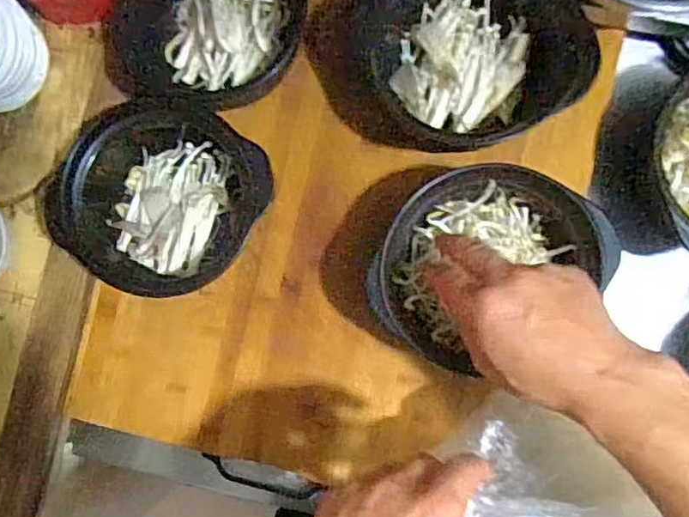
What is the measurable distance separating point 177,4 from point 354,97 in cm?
18.9

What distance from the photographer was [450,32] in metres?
0.575

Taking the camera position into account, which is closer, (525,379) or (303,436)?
(525,379)

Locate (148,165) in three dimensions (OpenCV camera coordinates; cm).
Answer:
(-18.4, -8.6, 56.7)

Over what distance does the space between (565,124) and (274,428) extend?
0.393 meters

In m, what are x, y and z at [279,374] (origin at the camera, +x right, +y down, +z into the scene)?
(-0.064, 0.112, 0.578)

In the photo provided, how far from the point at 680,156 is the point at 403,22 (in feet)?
0.881

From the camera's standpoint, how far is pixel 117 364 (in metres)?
0.578

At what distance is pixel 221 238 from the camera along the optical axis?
57.6 cm

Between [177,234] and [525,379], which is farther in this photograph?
[177,234]

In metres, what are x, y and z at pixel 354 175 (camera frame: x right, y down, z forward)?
(0.008, -0.077, 0.591)

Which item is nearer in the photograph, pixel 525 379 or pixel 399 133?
pixel 525 379

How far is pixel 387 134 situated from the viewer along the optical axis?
0.585m

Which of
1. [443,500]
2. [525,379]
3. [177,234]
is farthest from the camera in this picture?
[177,234]

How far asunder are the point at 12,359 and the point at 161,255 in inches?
7.24

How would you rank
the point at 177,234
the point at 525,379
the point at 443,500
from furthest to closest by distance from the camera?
the point at 177,234, the point at 525,379, the point at 443,500

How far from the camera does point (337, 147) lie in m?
0.596

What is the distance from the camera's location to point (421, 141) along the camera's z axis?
0.575 m

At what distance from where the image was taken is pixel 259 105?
0.596m

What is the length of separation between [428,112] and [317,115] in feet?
0.342

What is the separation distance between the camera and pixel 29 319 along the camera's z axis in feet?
1.860

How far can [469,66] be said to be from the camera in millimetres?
570

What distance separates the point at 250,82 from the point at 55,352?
322 mm
